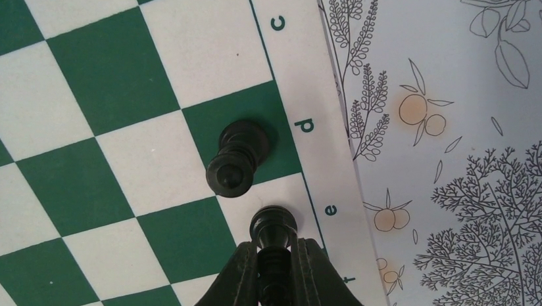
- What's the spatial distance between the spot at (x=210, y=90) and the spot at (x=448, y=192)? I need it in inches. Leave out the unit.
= 4.1
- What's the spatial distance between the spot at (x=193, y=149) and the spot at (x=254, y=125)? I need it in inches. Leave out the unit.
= 1.1
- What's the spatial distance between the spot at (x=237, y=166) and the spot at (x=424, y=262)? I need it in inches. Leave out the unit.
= 4.1
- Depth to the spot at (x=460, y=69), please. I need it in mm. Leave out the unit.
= 101
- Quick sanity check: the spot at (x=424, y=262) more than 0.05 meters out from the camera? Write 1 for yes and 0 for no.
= 1
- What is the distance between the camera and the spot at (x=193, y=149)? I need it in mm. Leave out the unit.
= 111
